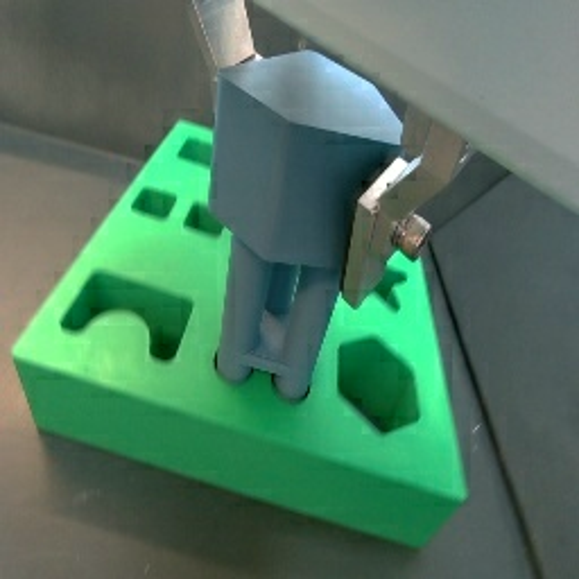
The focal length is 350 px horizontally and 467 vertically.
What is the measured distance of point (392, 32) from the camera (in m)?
0.071

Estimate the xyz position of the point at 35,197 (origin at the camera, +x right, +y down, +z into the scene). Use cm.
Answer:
(-22.1, -6.1, 31.2)

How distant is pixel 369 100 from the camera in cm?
13.7

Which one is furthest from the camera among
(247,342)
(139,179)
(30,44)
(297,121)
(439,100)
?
(30,44)

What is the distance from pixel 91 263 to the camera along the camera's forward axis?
0.211 metres

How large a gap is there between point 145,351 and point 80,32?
288mm

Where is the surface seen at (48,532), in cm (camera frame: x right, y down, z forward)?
(-11.6, 9.0, 17.3)

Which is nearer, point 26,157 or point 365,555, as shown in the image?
point 365,555

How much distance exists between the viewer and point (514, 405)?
258 millimetres

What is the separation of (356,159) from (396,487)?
12.5cm

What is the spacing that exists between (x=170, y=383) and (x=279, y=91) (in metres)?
0.116

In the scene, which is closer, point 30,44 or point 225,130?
point 225,130

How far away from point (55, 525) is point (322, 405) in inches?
5.59

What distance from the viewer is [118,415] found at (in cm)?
18.0

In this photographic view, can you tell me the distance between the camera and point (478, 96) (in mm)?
66

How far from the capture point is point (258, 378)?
0.188 m

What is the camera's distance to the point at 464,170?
380 millimetres

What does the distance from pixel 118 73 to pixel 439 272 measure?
36.1 cm

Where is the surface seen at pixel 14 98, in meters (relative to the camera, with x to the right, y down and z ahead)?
(-0.273, -0.146, 0.357)

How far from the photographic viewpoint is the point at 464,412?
27.2 cm

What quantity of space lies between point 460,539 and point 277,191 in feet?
0.655

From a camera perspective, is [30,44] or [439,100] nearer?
[439,100]

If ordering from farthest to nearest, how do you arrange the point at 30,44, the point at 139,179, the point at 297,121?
the point at 30,44, the point at 139,179, the point at 297,121
